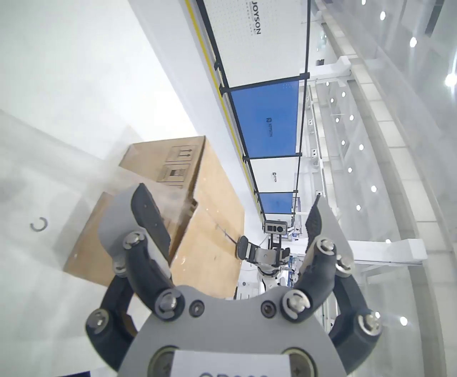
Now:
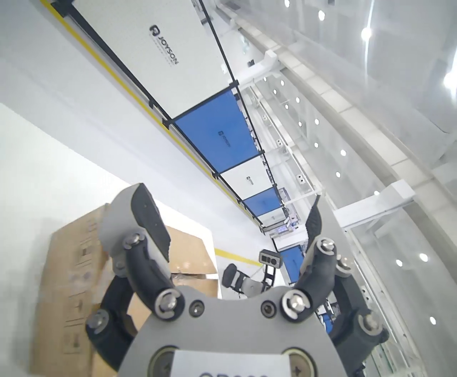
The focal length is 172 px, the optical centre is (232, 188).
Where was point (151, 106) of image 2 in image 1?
[215, 68]
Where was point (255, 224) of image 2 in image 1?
[260, 220]
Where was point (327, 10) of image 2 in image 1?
[420, 39]
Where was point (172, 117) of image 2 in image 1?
[230, 86]
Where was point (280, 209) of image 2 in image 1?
[289, 216]
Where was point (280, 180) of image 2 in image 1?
[301, 189]
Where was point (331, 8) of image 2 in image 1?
[425, 39]
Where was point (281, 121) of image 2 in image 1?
[325, 132]
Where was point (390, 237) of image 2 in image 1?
[380, 288]
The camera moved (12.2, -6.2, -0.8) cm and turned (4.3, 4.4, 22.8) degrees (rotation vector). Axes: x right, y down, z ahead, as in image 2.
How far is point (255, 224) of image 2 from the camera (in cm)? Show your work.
In image 1: (260, 220)
Lens distortion: small
Without the rotation = (260, 220) rotated by (-4.3, -4.4, -22.8) degrees = (260, 222)
Disparity in x = 260 - 255 = 5 px, too small to triangulate
Estimated depth ~ 555.6 cm
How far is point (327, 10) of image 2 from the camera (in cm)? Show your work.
In image 1: (420, 39)
Lens distortion: too large to triangulate
Estimated depth ~ 363.8 cm
